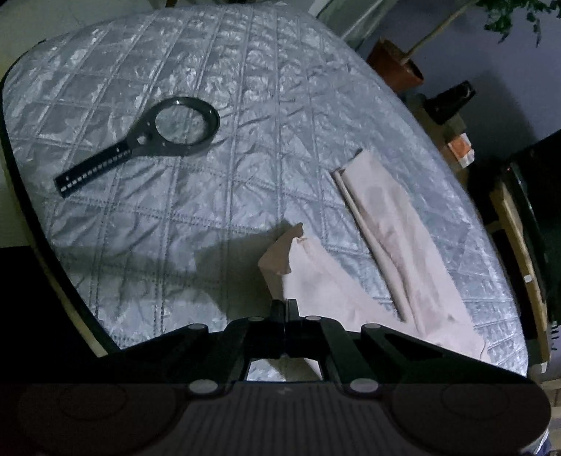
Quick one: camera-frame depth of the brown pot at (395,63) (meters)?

0.789 m.

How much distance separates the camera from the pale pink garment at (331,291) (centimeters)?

22.3 cm.

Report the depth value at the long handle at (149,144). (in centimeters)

20.6 cm.

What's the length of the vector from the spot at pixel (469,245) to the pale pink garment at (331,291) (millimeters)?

406 mm.

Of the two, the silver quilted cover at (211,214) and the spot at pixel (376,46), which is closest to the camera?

The silver quilted cover at (211,214).

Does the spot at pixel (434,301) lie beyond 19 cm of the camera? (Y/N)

Y.

